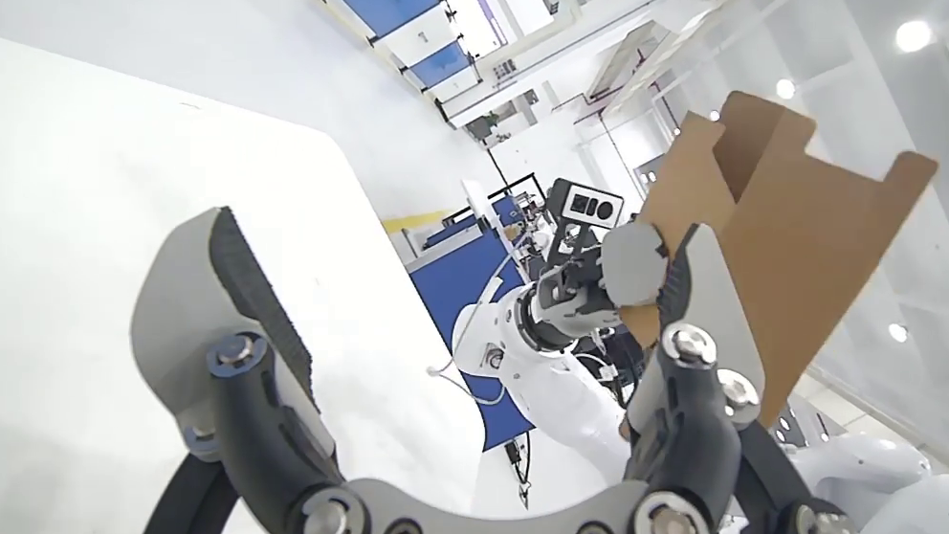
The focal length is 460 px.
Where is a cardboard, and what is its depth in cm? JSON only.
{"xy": [803, 228], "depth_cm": 24.7}
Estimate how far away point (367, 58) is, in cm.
478.8
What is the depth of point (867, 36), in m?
4.013
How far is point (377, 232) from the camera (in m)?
0.777
